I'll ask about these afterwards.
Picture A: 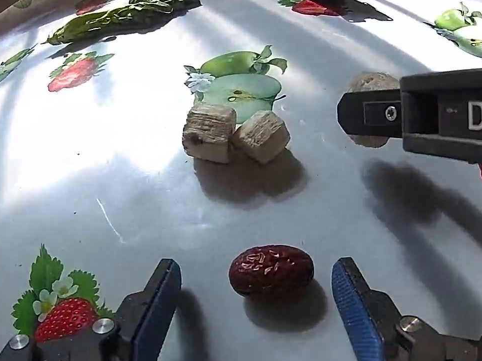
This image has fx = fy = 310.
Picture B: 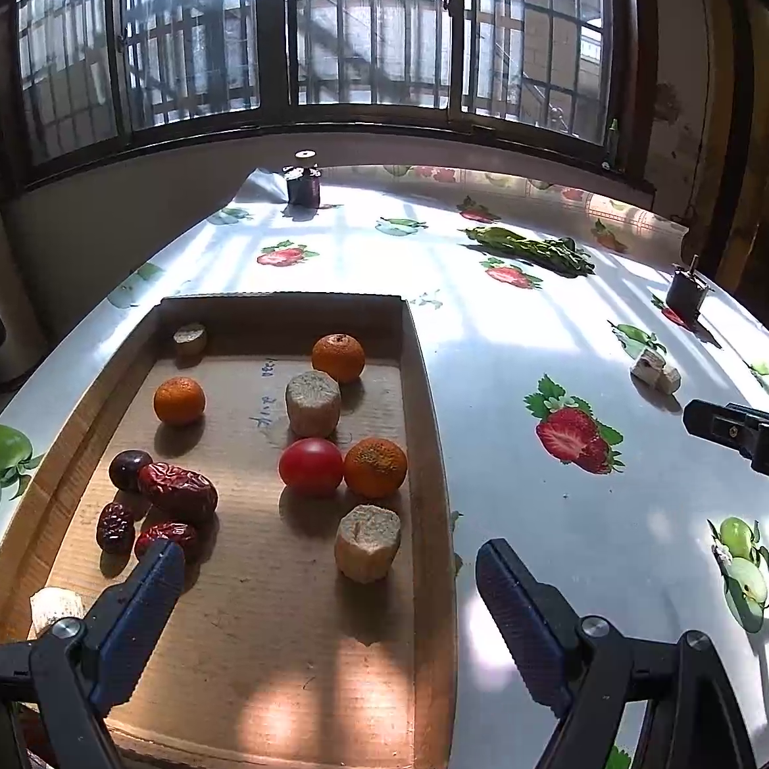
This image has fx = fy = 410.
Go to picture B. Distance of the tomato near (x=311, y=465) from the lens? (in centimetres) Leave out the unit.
19.6
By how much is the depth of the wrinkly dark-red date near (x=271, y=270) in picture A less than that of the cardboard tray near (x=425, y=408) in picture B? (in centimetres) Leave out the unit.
10.8
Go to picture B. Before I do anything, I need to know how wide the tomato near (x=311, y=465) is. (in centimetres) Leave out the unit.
3.3
